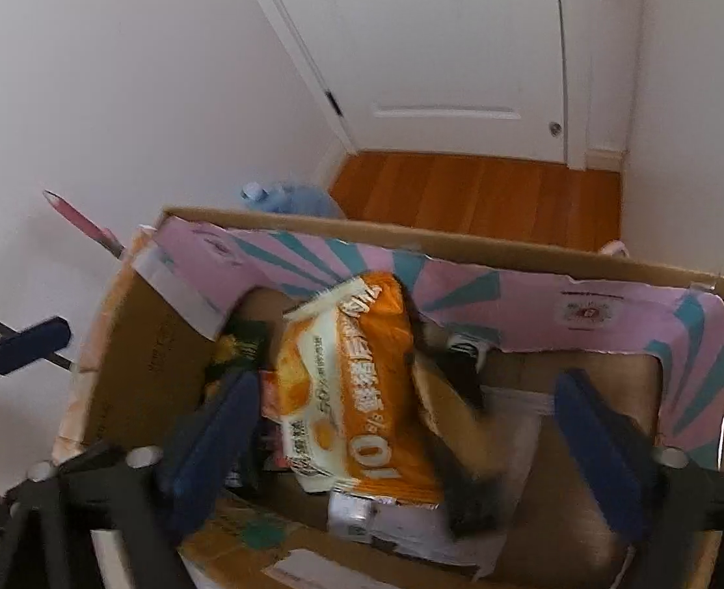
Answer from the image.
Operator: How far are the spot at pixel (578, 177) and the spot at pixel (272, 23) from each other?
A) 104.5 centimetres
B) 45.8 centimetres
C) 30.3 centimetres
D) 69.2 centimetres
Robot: A
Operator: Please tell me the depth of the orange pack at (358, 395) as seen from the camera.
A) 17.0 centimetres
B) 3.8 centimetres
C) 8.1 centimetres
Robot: A
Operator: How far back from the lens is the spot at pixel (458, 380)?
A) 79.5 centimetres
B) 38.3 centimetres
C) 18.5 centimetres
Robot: C
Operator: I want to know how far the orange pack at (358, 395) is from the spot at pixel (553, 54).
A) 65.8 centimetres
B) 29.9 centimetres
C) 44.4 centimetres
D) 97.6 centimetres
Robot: D
